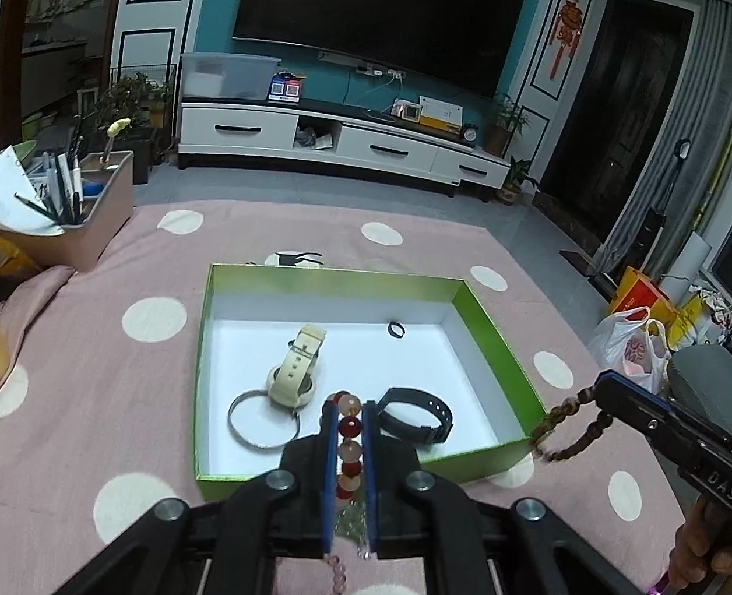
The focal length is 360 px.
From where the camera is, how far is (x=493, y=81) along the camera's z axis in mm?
1992

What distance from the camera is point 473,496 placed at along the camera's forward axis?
10.69 inches

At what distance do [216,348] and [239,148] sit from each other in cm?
163.9

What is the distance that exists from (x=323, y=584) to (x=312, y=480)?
18.8 centimetres

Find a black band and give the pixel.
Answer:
(415, 416)

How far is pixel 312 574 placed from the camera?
0.629 feet

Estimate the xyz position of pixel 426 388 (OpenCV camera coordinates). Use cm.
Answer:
(6.3, 9.3, 35.7)

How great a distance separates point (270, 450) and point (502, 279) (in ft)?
1.605

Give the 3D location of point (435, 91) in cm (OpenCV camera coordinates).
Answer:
(45.8, -133.7, 201.7)

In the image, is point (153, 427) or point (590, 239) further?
point (590, 239)

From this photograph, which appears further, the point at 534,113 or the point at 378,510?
the point at 534,113

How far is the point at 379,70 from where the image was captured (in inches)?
72.66

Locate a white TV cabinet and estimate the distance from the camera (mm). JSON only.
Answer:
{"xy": [341, 144], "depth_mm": 1818}

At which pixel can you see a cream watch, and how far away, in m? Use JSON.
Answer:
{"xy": [296, 370], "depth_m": 0.262}

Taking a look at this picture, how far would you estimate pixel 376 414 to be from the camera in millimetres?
111

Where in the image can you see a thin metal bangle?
[263,427]

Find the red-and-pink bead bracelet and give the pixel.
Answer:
(348, 450)

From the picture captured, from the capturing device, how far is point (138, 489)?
0.197 metres

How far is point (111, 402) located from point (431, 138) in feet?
6.771

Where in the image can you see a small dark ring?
[396, 329]

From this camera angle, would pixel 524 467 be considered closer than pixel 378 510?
No

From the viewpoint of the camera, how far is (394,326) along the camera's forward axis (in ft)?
1.367

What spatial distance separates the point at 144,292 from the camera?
0.352 m
